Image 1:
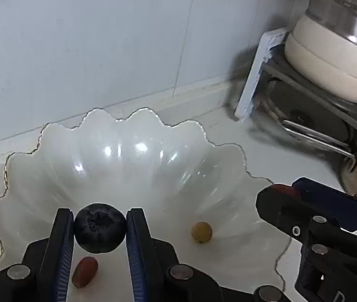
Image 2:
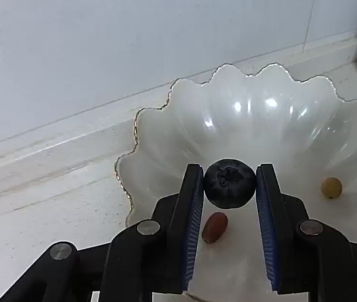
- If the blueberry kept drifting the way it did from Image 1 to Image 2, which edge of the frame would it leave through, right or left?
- right
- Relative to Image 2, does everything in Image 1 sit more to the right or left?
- left
